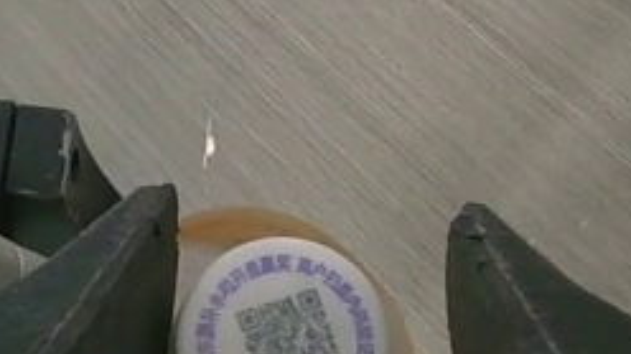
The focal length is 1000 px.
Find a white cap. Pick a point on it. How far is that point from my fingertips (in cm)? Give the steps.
Where the fingertips would meet: at (308, 219), depth ≈ 14.9 cm
White cap: at (281, 352), depth ≈ 13.1 cm
Ahead = object depth - fingertip depth = 13.1 - 14.9 = -1.8 cm
Right of the fingertips ≈ -0.3 cm
Down from the fingertips ≈ 1.5 cm
Straight-line distance = √(ahead² + right² + down²) = √((-1.8)² + (-0.3)² + 1.5²) = 2.4 cm
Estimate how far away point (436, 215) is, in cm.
41.2
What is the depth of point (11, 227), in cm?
20.2
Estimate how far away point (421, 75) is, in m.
0.422
